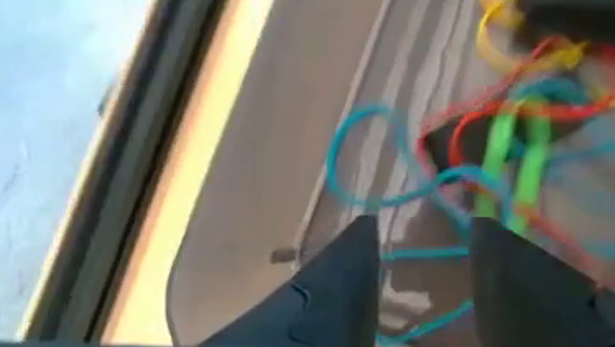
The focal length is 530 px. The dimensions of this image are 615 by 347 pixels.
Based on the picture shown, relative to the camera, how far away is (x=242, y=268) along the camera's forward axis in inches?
8.48

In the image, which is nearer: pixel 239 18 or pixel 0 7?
pixel 239 18

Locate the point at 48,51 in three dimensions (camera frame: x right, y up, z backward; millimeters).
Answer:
(-600, 286, -1290)

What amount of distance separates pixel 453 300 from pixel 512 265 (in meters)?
0.12

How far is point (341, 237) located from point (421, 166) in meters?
0.11

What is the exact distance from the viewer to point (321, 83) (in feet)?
0.70

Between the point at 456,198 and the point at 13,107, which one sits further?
the point at 13,107

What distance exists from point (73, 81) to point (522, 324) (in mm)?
1335

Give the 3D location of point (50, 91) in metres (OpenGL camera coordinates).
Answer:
(-0.587, 0.191, -1.276)

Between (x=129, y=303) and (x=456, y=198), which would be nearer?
(x=456, y=198)

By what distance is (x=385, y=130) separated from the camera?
8.01 inches

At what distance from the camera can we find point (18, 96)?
129.4 cm

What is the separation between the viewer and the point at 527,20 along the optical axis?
0.19 m

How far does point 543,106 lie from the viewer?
172mm

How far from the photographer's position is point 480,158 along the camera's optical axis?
17.9 centimetres

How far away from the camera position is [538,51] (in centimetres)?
18.8

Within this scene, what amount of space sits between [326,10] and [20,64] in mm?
1297

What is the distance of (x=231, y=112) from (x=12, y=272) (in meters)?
1.21

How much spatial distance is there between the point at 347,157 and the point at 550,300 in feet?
0.46

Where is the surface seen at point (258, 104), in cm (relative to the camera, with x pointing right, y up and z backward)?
(-1.9, 2.8, -22.0)

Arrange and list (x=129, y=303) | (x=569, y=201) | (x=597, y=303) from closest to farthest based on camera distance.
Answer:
(x=597, y=303) < (x=569, y=201) < (x=129, y=303)

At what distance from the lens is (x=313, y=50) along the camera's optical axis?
21.6 cm

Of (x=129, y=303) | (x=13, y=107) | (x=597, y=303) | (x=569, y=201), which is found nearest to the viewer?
(x=597, y=303)
